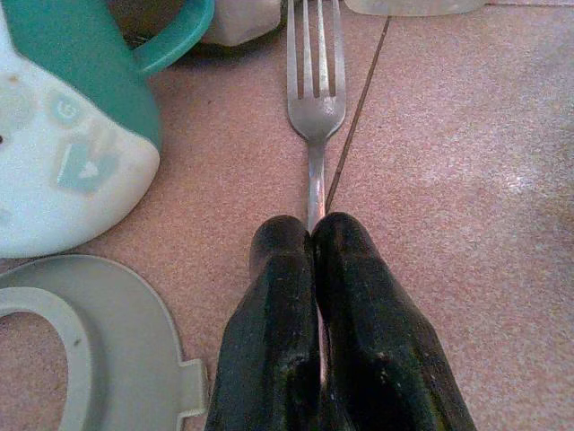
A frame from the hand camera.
Question: depth from camera for the surface at (35, 351)
I need it in centimeters. Reply in plain English.
Answer: Maybe 10.1 centimeters.

Question: Locate the fork with one point.
Answer: (317, 115)

Question: How far away does the surface at (571, 371) sit from the point where this was shot? I need it in centimeters. Reply in plain English.
Answer: The surface at (571, 371) sits about 8.3 centimeters away.

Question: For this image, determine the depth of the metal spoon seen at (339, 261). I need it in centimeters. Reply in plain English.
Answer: I don't see a metal spoon.

